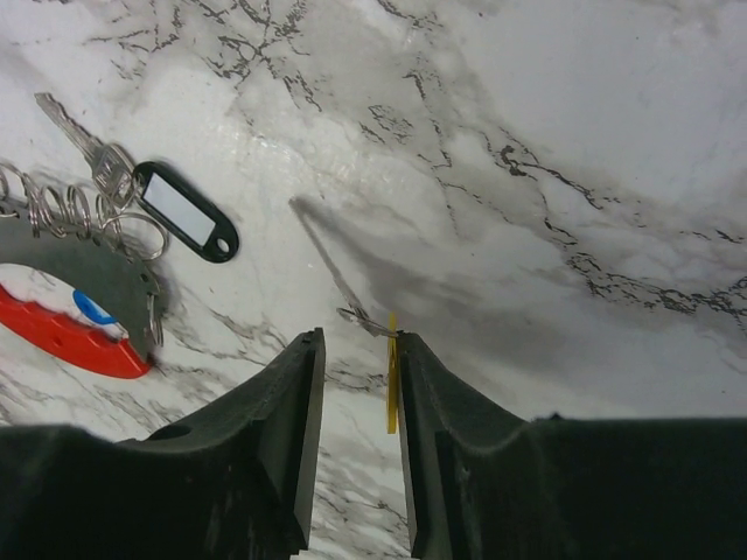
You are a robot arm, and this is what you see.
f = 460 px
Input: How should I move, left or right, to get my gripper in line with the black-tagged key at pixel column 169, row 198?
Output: Left.
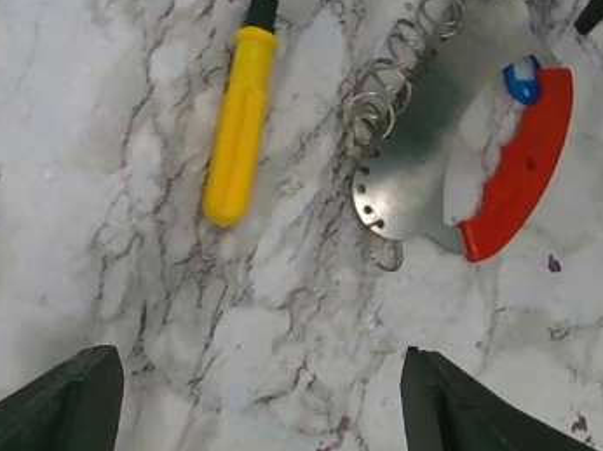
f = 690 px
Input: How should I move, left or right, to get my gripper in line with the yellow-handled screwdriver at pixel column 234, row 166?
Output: Left.
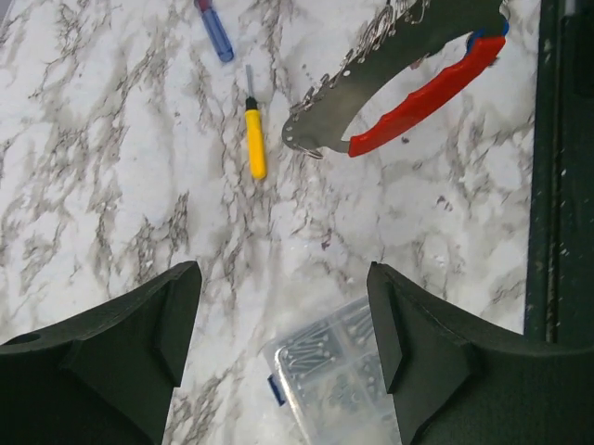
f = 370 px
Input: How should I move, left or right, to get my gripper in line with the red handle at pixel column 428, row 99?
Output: Right.
